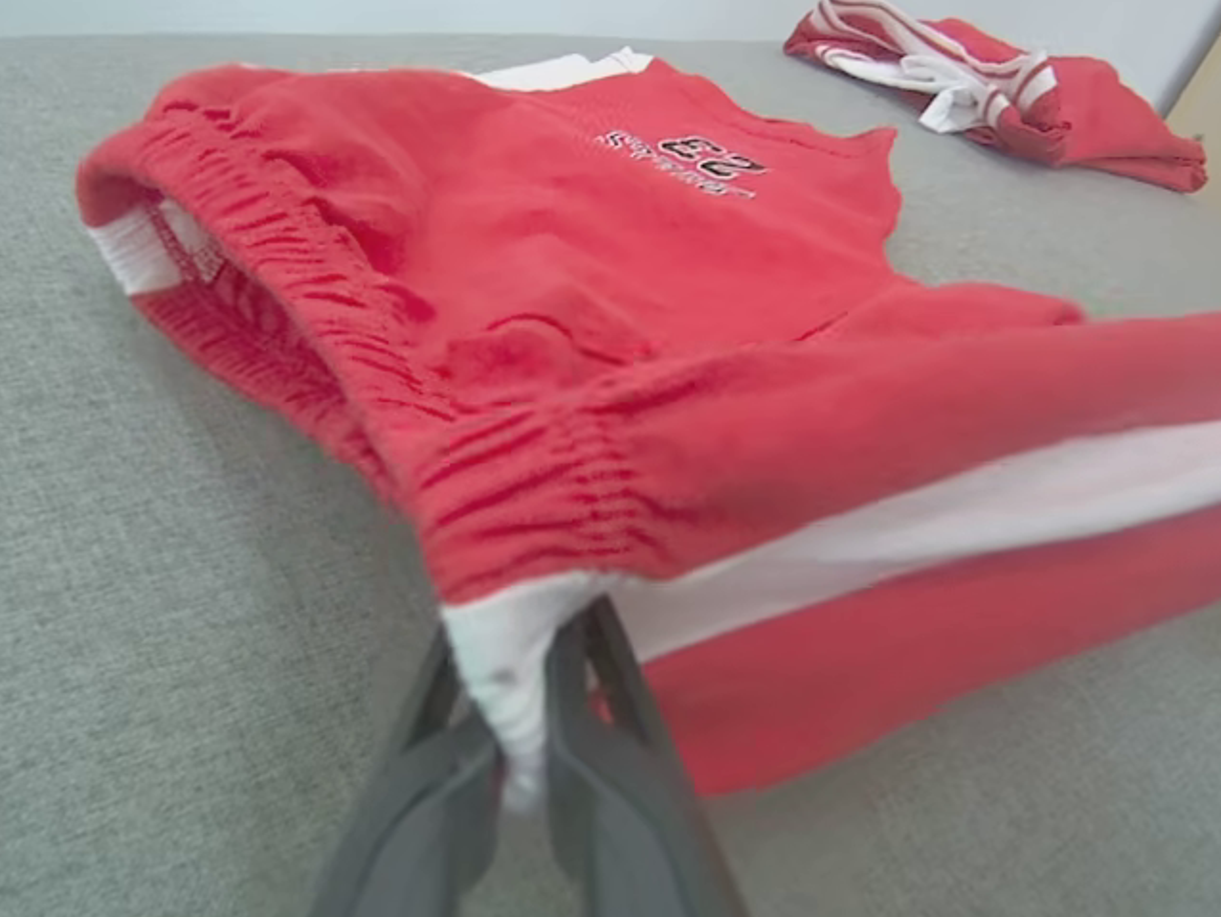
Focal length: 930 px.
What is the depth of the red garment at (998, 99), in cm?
44.2
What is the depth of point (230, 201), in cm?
18.1
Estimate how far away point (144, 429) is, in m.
0.199
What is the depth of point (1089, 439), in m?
0.150
